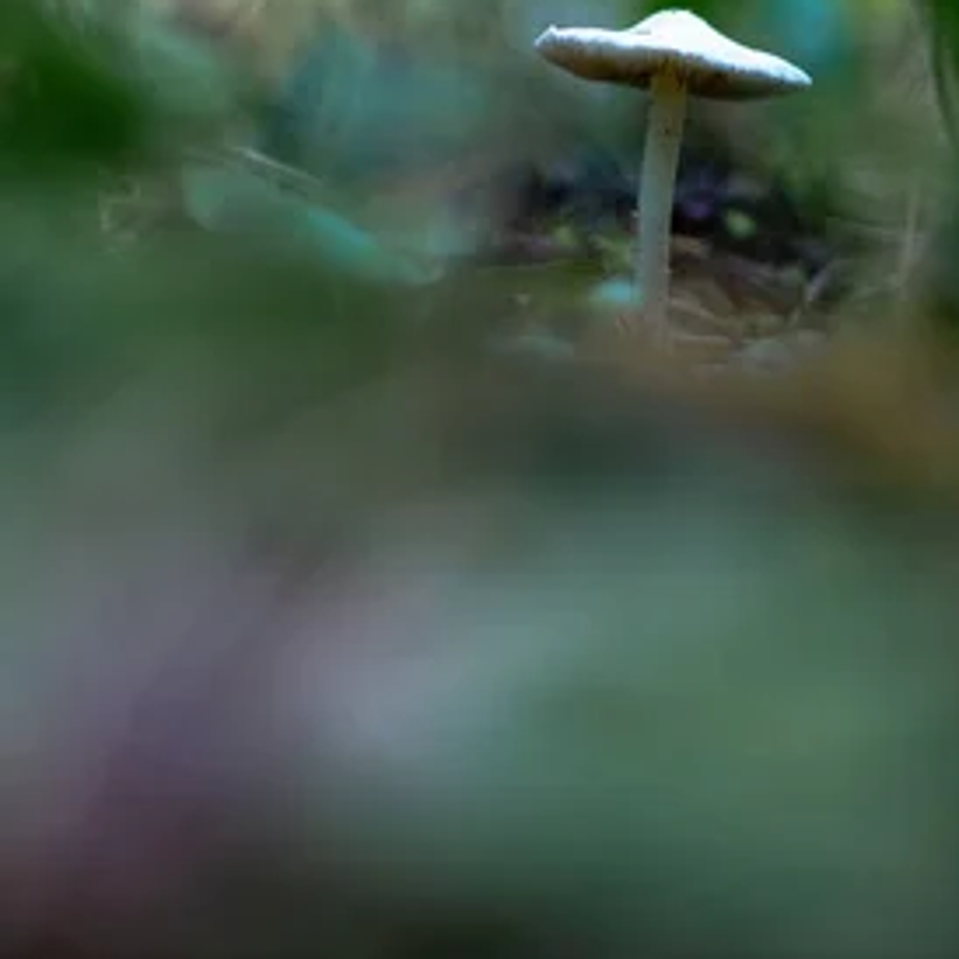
1. From this photo, how wide is the white mushroom?
Around 42 mm
2. From this photo, how wide is the mushroom stem @ column 659, row 201?
Around 5 mm
3. If you measured straight from the mushroom stem @ column 659, row 201 to the white mushroom @ column 670, row 85 with a ruler, what would you get?
Around 20 mm
4. Work out how long the mushroom stem @ column 659, row 201 is.
Around 41 mm
5. What is the depth value of the white mushroom?
Around 443 mm
